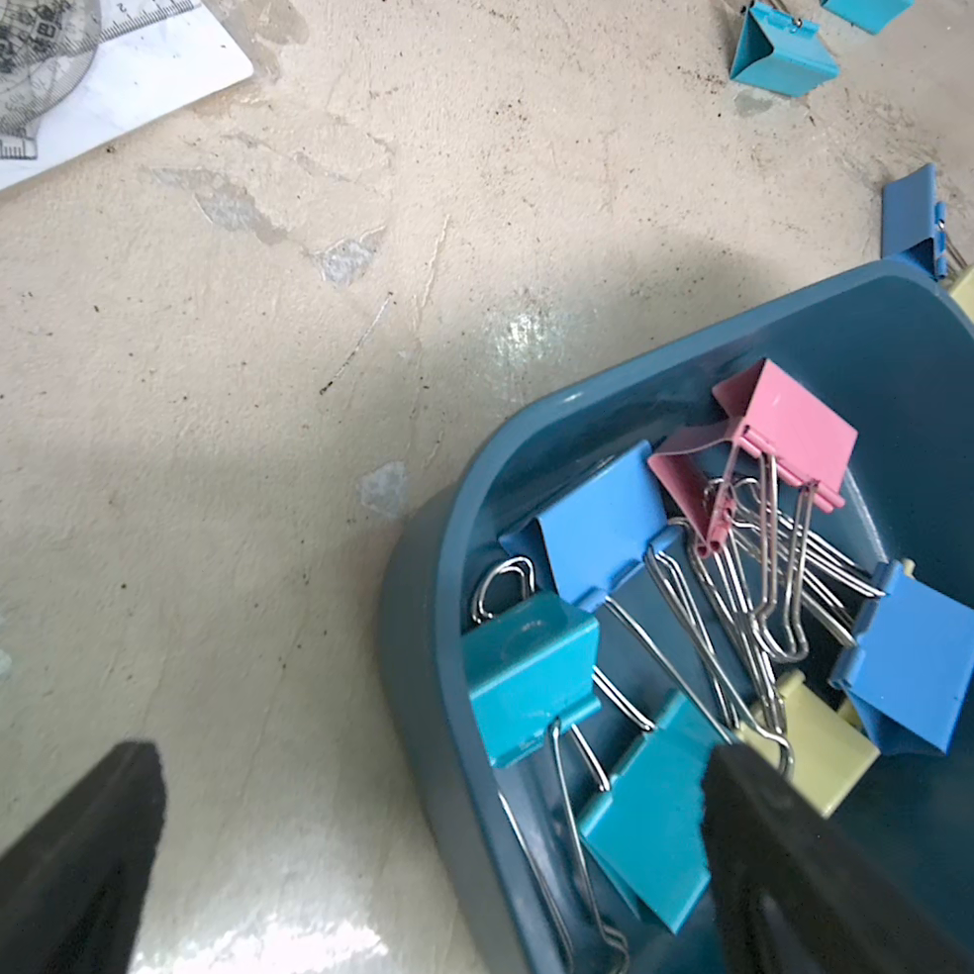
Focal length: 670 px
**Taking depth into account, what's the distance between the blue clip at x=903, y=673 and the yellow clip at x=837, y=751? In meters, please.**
0.031

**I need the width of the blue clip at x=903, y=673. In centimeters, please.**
3.7

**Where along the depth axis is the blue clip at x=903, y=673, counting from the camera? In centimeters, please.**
21.2

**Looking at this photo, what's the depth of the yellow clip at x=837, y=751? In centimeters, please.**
21.2

